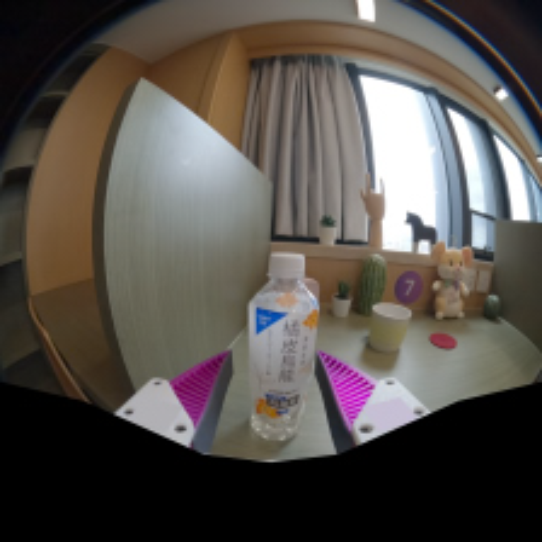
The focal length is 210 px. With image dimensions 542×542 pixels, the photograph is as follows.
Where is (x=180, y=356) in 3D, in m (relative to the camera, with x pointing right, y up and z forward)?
(-0.123, -0.116, 0.249)

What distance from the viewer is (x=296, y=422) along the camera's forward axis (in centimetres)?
19.1

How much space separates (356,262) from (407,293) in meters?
0.226

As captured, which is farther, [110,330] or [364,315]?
[364,315]

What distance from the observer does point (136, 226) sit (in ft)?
0.554

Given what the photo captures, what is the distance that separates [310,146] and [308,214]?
0.351 meters

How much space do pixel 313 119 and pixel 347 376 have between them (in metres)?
1.133

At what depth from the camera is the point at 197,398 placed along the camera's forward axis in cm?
8.6

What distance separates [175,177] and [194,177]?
0.139 ft

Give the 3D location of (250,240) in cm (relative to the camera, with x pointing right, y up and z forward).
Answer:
(-5.2, 7.2, 51.3)

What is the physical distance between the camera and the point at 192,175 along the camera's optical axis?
0.244 m

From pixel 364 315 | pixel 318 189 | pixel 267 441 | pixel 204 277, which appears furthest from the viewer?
pixel 318 189

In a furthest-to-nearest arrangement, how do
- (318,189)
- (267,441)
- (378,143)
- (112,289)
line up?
1. (378,143)
2. (318,189)
3. (267,441)
4. (112,289)

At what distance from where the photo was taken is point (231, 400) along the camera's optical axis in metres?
0.264

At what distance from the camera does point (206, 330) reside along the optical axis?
324 mm

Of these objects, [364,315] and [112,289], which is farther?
[364,315]

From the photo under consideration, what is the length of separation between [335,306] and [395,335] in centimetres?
23.6

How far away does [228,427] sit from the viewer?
0.692 feet

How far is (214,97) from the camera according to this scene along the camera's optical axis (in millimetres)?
669

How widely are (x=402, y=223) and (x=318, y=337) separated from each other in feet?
3.523

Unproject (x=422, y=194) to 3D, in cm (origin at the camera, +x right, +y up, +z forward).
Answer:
(100.4, 50.4, 107.5)

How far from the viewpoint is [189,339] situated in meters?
0.275

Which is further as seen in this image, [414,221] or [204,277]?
[414,221]
